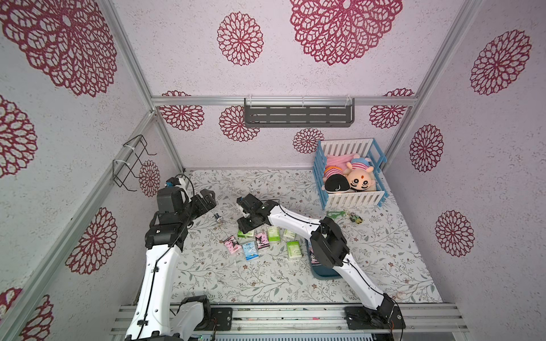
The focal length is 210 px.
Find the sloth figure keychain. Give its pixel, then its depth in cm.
(354, 217), 101.4 cm
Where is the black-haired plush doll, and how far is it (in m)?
(335, 182), 1.019 m
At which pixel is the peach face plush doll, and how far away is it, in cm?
(360, 178), 100.2 cm
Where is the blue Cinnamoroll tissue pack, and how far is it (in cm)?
(250, 250), 89.9 cm
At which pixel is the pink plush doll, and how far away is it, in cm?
(336, 164), 114.0 cm
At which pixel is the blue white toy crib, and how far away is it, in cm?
(369, 147), 112.5 cm
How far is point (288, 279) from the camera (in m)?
0.848
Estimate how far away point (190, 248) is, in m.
0.933
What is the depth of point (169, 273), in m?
0.459
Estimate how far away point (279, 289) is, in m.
0.825
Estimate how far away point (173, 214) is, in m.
0.543
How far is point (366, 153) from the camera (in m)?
1.153
